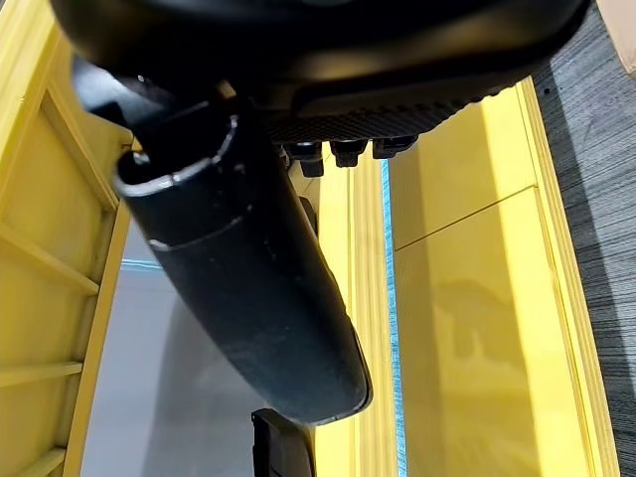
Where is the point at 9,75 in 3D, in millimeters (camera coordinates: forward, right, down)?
(288, -303, -169)

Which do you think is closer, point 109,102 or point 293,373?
point 109,102

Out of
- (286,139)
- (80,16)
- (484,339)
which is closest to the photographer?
(80,16)

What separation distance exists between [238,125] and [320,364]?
0.214ft

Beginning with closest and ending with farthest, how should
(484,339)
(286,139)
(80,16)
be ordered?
(80,16)
(286,139)
(484,339)

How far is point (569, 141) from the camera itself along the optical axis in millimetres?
709

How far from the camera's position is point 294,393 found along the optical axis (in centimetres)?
8.9

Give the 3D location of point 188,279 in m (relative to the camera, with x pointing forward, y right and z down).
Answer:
(0.067, -0.029, 0.007)

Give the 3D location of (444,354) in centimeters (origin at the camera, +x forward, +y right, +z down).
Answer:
(67.8, 28.9, 24.3)

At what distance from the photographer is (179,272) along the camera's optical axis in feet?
0.218

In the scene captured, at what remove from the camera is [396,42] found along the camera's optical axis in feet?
0.153

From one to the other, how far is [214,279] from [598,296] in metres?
0.815

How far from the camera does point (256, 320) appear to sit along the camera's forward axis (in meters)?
0.074

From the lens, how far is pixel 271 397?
9.0cm

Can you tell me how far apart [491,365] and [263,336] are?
64.3cm

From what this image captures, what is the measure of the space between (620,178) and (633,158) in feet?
0.137

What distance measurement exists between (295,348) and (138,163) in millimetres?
56

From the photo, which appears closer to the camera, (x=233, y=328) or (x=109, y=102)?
(x=109, y=102)

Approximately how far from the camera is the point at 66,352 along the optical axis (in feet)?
1.749

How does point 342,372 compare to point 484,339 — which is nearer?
point 342,372

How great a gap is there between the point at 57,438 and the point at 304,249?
735 mm

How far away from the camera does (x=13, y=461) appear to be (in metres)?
0.394

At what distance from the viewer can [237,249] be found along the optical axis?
0.208ft
